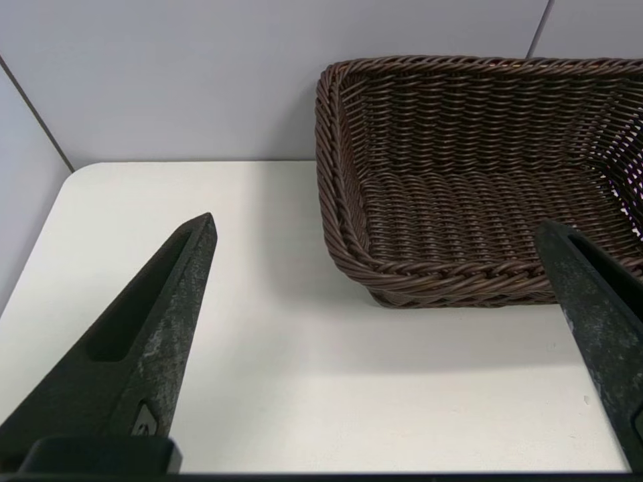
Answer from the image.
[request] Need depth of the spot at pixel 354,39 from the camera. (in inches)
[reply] 12.7 in.
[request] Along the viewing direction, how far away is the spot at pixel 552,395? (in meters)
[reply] 0.280 m.
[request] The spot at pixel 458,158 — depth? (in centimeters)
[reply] 38.1 cm.
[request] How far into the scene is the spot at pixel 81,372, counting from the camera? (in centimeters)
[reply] 7.2 cm.
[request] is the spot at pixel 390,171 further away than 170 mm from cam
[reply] Yes.
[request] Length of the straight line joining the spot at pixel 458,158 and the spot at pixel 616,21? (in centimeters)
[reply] 15.0 cm.
